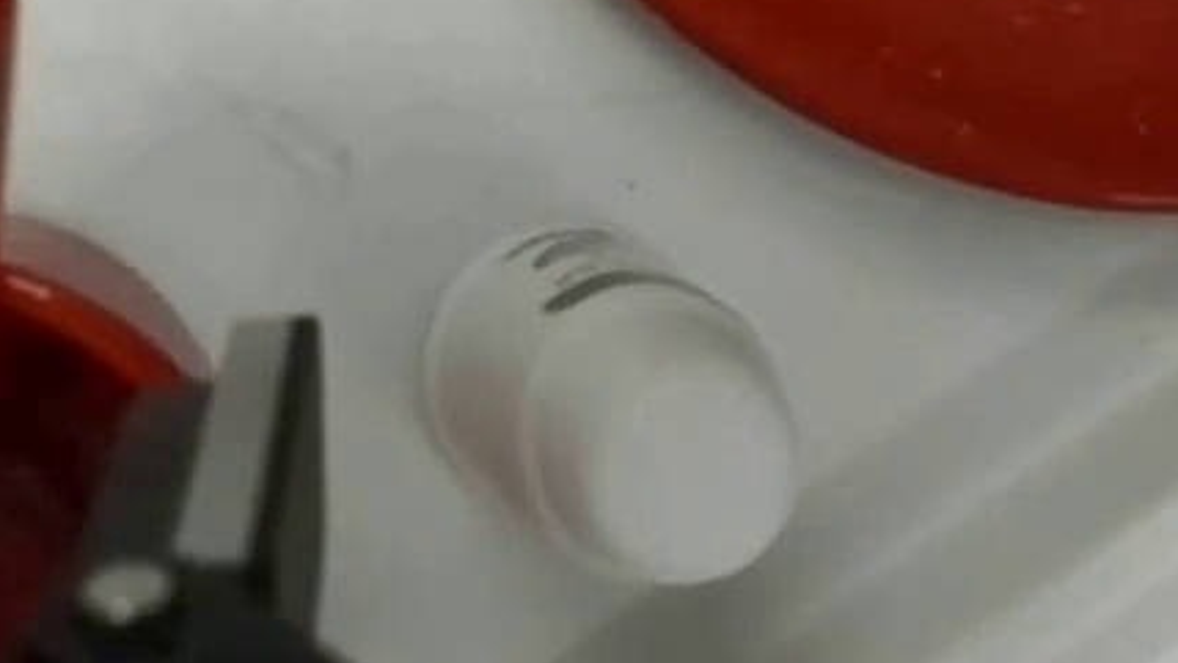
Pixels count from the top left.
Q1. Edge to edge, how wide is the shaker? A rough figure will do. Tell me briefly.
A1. Maybe 39 mm.

